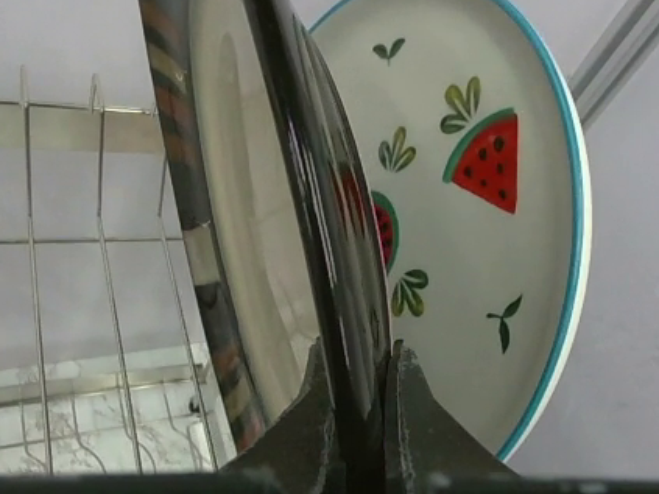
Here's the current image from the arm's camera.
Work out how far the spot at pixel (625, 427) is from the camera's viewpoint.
504 millimeters from the camera.
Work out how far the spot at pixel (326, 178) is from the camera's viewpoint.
95 millimeters from the camera.
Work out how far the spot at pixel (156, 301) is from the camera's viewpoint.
573 millimeters from the camera.
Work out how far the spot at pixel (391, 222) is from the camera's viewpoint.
238 millimeters from the camera.
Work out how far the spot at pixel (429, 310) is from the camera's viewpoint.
216 millimeters from the camera.
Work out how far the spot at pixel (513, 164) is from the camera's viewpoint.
183 millimeters from the camera.
